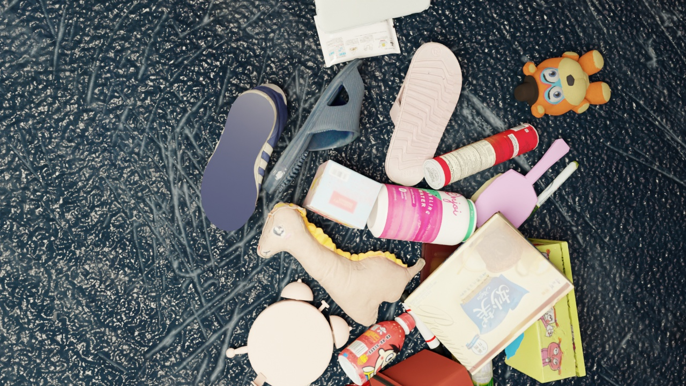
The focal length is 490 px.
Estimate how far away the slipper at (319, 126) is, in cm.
76.7
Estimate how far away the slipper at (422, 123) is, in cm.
83.5
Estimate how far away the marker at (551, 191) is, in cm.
90.6
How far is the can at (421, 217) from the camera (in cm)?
81.3
